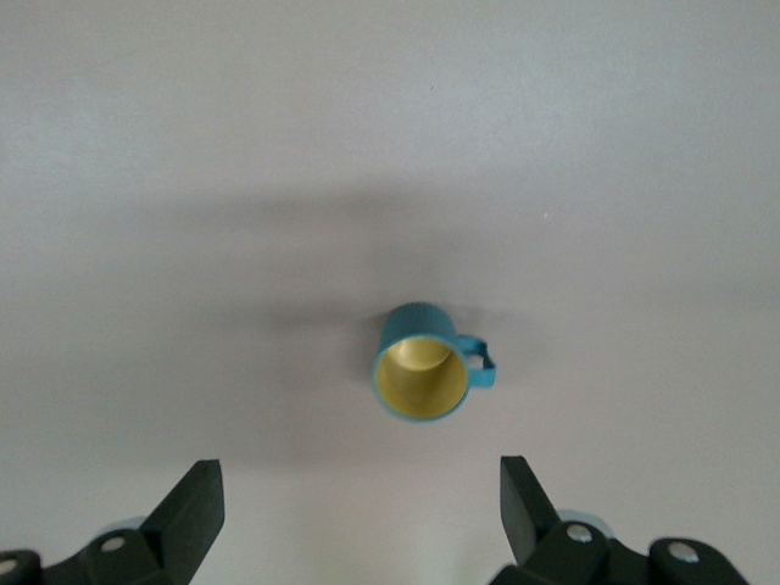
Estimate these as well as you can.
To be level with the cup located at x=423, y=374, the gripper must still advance 0.31 metres.
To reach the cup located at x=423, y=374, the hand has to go right.
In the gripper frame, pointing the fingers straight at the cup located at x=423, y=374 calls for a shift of 0.04 metres to the right and 0.06 metres down.
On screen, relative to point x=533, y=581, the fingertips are higher.
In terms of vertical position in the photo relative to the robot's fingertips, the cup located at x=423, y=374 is further up.
